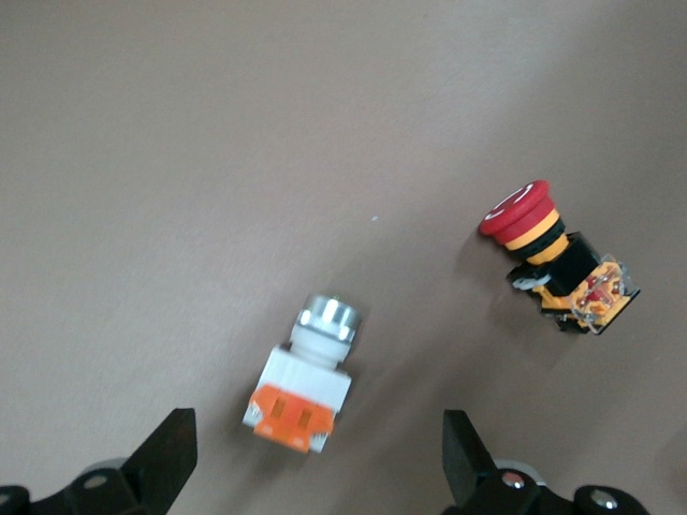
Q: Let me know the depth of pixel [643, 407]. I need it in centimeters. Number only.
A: 22.1
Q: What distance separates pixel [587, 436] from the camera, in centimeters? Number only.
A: 21.5
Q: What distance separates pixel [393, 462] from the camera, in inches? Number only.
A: 8.0
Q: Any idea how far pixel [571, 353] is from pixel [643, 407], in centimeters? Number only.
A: 4.8
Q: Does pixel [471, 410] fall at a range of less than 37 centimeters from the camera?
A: Yes
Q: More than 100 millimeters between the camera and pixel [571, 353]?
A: Yes
